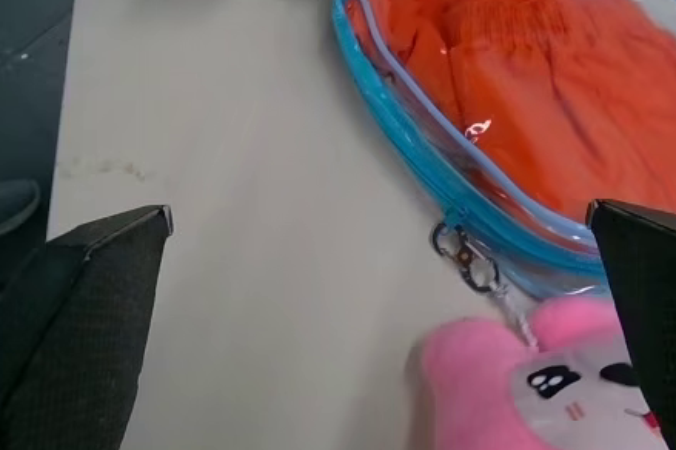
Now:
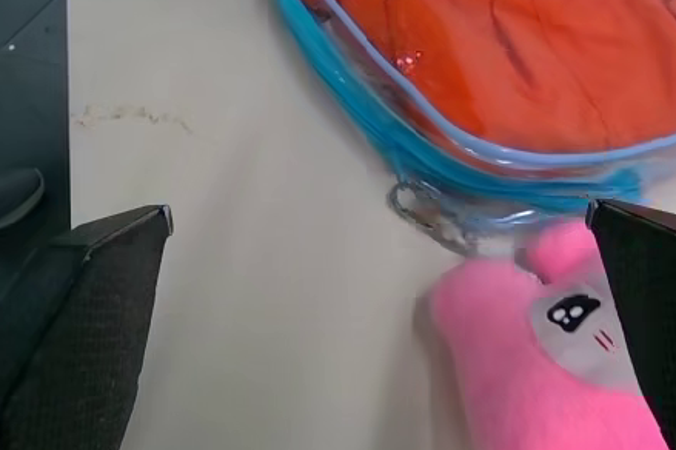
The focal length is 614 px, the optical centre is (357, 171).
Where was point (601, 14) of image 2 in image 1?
[659, 89]
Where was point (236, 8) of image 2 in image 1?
[290, 53]
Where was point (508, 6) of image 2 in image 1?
[568, 78]
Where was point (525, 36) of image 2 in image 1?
[587, 107]
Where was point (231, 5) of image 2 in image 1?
[285, 49]
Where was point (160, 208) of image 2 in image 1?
on the gripper
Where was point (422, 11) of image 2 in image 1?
[488, 76]
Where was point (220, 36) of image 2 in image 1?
[275, 80]
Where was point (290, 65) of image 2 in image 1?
[345, 115]
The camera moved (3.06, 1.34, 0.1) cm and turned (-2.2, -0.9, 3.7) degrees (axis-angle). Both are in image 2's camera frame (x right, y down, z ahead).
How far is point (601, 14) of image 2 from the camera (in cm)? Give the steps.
Match in image 1: (659, 89)
Lens distortion: small
Corrected for the turn = (659, 89) rotated by (2.2, 0.9, -3.7) degrees = (666, 44)
Disparity in x = 666 - 601 = 65 px
Pixels from centre = 666 - 357 = 309 px
Depth = (focal length * move right - pixels from centre * move ahead) / disparity = (614 * 3.06 - 309 * 0.1) / 65 = (1878.84 - 30.9) / 65 = 1847.94 / 65 = 28.4 cm
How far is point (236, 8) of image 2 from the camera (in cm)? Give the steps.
Match in image 1: (290, 53)
Lens distortion: small
Corrected for the turn = (290, 53) rotated by (2.2, 0.9, -3.7) degrees = (291, 33)
Disparity in x = 291 - 236 = 55 px
Pixels from centre = 291 - 357 = -66 px
Depth = (focal length * move right - pixels from centre * move ahead) / disparity = (614 * 3.06 - (-66) * 0.1) / 55 = (1878.84 - (-6.6)) / 55 = 1885.44 / 55 = 34.3 cm
